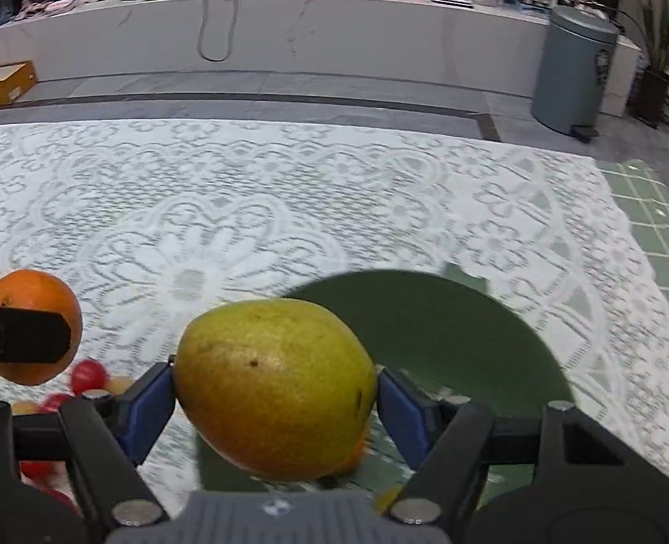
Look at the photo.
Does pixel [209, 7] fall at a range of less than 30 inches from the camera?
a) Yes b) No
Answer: b
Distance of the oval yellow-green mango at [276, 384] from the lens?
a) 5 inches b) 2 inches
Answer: a
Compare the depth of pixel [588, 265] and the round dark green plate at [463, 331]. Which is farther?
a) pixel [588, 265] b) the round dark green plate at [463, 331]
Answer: a
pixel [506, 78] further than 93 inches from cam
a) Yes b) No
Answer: b
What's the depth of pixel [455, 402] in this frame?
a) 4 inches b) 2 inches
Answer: a
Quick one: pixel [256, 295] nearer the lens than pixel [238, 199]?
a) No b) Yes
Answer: b
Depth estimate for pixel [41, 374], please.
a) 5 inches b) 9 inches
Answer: a
